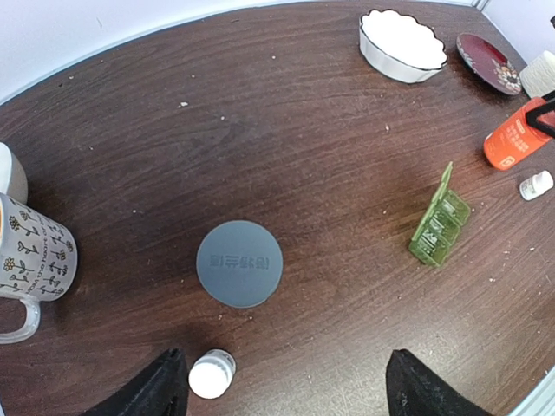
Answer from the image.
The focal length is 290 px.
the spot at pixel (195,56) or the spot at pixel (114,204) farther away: the spot at pixel (195,56)
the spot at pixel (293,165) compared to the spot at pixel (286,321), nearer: the spot at pixel (286,321)
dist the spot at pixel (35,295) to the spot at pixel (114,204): 128 mm
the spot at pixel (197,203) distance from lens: 288 mm
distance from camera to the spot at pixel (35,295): 198 mm
